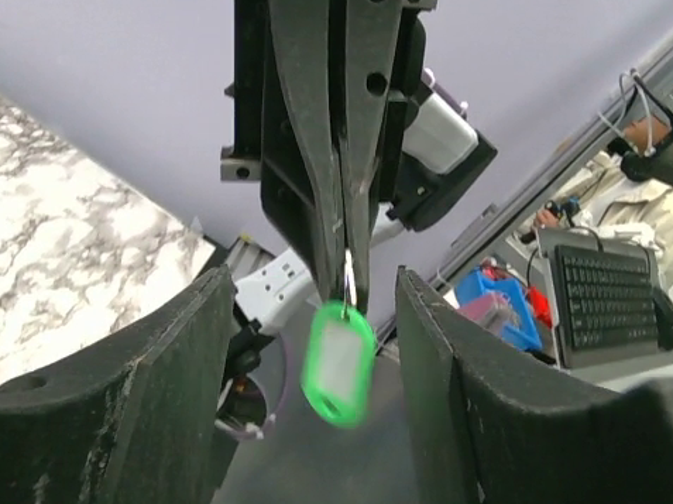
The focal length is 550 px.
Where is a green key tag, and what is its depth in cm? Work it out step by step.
Location: (337, 370)
Edges: (306, 358), (371, 370)
Apparent size = sqrt((371 - 306)^2 + (370 - 358)^2) = 66 px
Real size: about 2.0 cm
Distance = focal length * real size / apparent size = 550 * 2.0 / 66 = 16.7 cm
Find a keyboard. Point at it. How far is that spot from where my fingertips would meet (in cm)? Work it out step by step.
Where the fingertips would meet: at (312, 284), depth: about 14.9 cm
Keyboard: at (604, 288), depth: about 73.2 cm
Ahead = object depth - fingertip depth = 73.2 - 14.9 = 58.3 cm
Right of the fingertips: about 36.3 cm
Down from the fingertips: about 8.0 cm
Distance = sqrt(ahead^2 + right^2 + down^2) = sqrt(58.3^2 + 36.3^2 + 8.0^2) = 69.1 cm
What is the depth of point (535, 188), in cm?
78.8
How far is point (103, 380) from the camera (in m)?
0.08
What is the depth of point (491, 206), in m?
0.83
